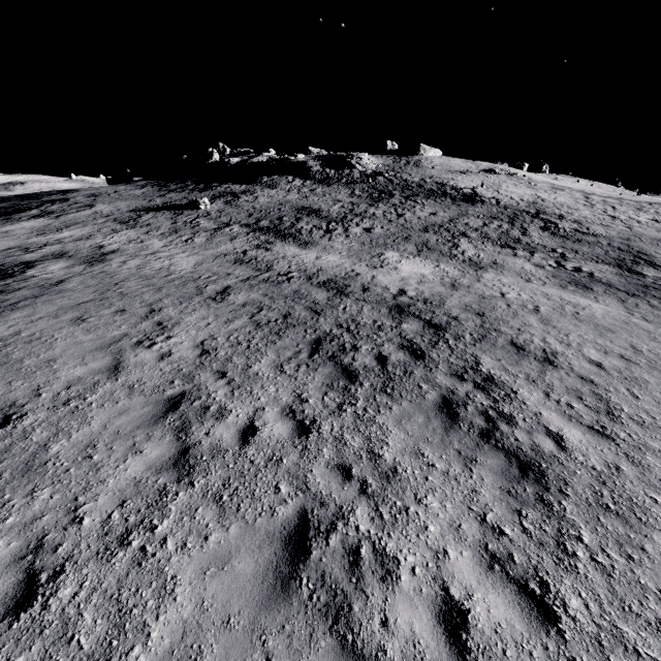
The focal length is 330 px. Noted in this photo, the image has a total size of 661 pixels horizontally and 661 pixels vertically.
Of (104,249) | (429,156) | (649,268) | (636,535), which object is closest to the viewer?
(636,535)

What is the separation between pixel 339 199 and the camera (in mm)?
36344

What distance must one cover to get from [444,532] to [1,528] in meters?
6.00

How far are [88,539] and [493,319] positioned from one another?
461 inches

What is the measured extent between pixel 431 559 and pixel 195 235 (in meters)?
25.4

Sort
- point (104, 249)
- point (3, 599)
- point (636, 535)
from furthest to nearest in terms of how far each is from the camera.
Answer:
point (104, 249), point (636, 535), point (3, 599)

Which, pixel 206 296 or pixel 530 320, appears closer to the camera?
pixel 530 320

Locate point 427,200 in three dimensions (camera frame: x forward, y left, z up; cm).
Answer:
(3488, -1019, 1368)

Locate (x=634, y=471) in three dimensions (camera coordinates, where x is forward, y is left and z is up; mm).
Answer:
(5637, -5188, -2404)

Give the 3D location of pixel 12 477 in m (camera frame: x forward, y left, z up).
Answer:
(5.23, 5.02, -2.33)

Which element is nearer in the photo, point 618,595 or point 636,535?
point 618,595

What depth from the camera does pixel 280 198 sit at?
1474 inches

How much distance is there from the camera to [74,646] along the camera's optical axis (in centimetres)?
333

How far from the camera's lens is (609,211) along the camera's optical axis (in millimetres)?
30469

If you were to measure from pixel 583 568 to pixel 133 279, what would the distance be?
17144 mm

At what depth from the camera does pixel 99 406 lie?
6922mm

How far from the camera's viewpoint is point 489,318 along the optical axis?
1148cm

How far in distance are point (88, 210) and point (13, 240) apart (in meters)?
13.4

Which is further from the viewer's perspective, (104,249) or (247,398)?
(104,249)

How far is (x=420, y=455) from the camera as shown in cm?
586

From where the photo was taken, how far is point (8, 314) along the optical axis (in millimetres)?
11258

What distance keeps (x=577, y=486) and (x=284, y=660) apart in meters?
4.92

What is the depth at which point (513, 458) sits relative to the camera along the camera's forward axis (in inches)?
230
